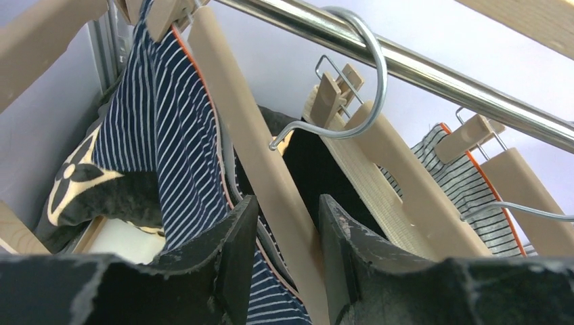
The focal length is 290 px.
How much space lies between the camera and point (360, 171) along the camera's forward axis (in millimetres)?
196

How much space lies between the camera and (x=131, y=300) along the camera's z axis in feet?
0.131

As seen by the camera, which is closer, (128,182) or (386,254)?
(386,254)

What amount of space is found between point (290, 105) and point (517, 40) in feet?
1.320

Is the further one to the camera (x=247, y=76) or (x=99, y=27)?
(x=247, y=76)

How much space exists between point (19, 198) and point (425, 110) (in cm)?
71.1

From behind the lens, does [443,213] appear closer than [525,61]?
Yes

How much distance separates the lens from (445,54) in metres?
0.498

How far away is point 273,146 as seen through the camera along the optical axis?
0.464 ft

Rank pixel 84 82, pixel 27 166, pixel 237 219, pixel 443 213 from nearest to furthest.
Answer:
pixel 237 219
pixel 443 213
pixel 27 166
pixel 84 82

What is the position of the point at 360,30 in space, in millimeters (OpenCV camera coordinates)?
(23, -44, 95)

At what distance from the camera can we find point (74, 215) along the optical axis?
1.451 feet

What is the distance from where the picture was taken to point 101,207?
446mm

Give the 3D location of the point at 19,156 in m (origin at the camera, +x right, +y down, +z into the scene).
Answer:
(-0.381, -0.009, 0.406)

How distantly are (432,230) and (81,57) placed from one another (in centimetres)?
56.0

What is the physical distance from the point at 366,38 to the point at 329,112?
0.384ft

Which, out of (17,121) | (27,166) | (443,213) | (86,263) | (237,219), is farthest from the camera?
(27,166)

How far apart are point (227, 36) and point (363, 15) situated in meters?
0.237

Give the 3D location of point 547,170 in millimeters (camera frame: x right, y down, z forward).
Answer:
(584, 17, 658)

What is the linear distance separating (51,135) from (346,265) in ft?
1.794

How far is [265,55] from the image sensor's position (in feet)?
1.762

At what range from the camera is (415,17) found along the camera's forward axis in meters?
0.462

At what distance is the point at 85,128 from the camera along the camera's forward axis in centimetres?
54.0
